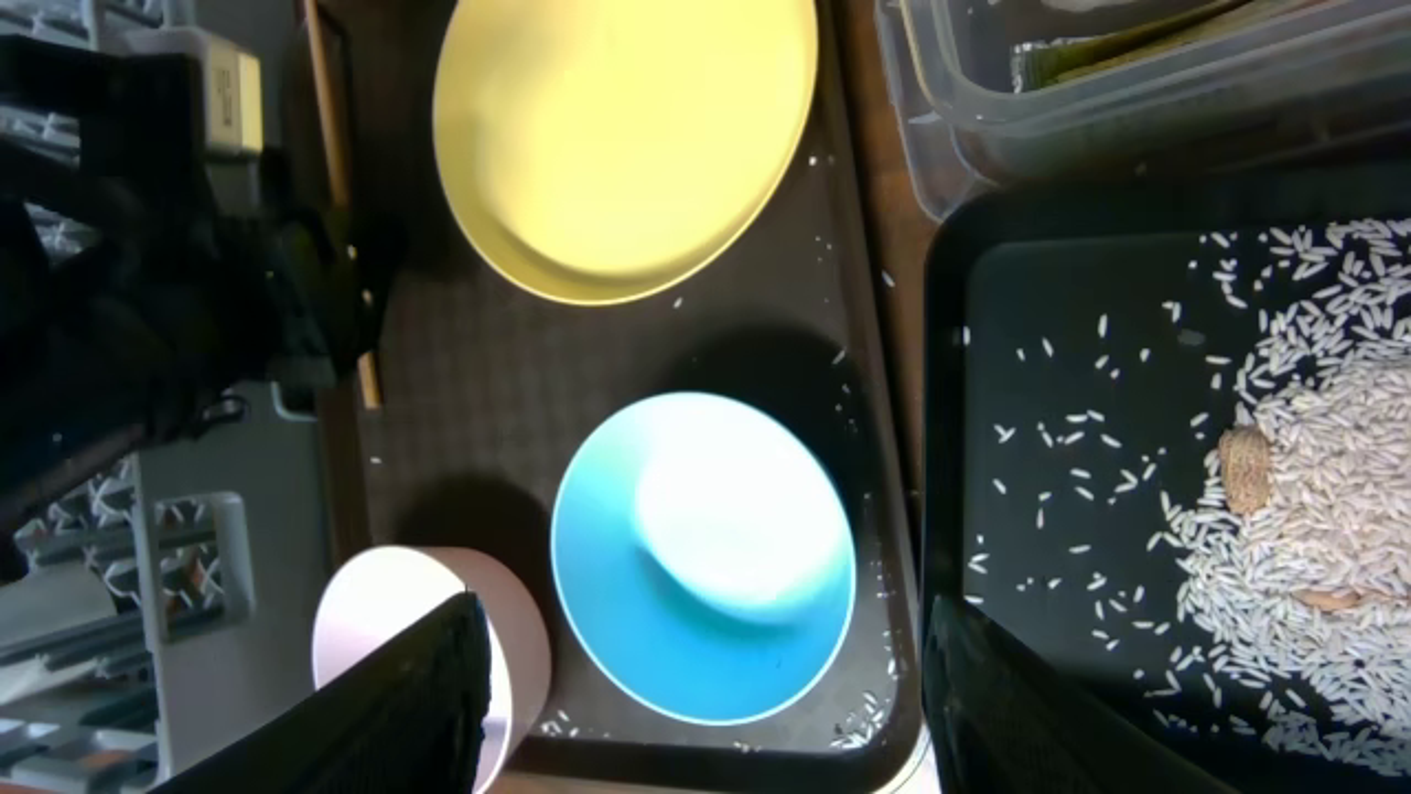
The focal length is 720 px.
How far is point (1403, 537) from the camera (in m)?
0.209
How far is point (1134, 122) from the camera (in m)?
0.223
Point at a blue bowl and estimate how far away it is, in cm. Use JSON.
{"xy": [708, 594], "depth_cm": 29.9}
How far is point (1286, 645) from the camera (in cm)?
22.2
